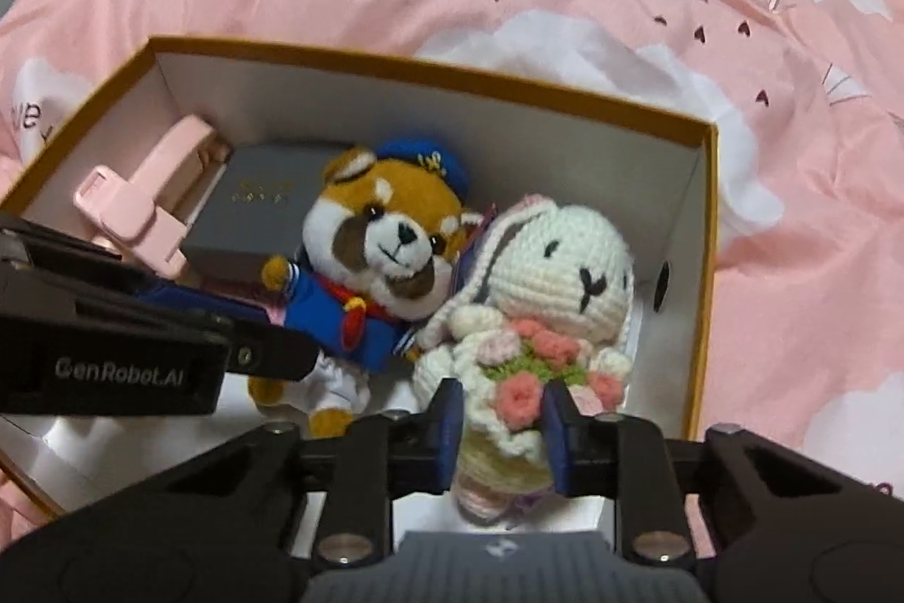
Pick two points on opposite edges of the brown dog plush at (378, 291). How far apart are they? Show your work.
True size ≈ 5.8 cm
Edge pixels: (303, 244), (422, 319)
Size in pixels = √((422 - 303)² + (319 - 244)²) = 141 px
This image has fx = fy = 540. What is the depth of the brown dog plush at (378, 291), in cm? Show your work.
Depth = focal length · true size / size in pixels = 540 · 5.8 / 141 = 22.2 cm
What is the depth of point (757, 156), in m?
0.282
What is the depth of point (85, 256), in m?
0.137
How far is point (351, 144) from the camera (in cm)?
25.1
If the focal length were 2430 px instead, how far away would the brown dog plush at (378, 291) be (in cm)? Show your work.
Depth = focal length · true size / size in pixels = 2430 · 5.8 / 141 = 100.0 cm
